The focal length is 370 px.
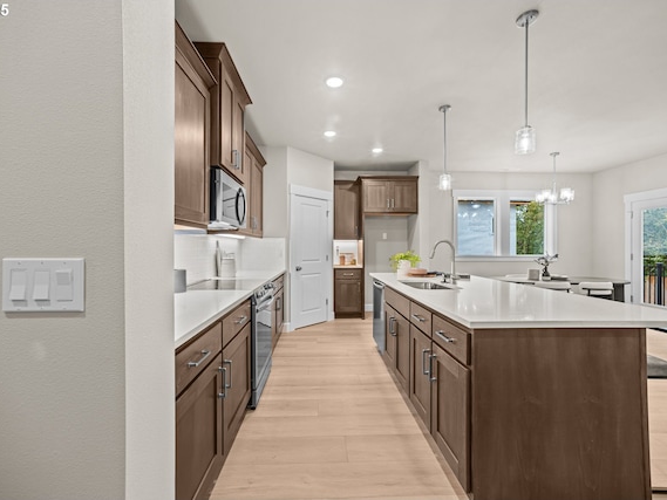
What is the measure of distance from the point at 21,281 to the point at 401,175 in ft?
21.5

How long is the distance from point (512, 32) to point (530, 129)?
70 cm

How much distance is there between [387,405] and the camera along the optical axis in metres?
2.79

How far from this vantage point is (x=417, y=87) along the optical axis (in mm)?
3459

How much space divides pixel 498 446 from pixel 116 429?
1472 millimetres

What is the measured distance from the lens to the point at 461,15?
2.41 metres

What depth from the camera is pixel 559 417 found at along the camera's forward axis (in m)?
1.60

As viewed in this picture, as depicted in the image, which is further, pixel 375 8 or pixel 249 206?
pixel 249 206

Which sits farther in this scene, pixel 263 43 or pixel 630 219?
pixel 630 219

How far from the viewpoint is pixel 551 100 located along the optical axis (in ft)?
12.3

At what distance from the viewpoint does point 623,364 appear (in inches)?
63.2

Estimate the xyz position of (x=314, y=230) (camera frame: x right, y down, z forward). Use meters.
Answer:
(-0.29, -0.31, 5.85)

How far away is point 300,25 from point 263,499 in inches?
109

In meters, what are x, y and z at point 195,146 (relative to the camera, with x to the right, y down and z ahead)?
(-0.83, -0.62, 2.24)

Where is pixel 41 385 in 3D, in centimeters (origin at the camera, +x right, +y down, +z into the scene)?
(-63, 29, 81)

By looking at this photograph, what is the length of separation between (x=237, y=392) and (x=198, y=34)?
94.8 inches

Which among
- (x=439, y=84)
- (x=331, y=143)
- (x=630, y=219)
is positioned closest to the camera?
(x=439, y=84)

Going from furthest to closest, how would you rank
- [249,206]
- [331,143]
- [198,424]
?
[331,143], [249,206], [198,424]

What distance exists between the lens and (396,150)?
18.8ft

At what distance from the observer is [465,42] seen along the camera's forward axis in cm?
271

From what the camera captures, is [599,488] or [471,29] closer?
[599,488]

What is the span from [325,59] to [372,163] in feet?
12.2

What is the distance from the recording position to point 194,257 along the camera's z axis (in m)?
3.30
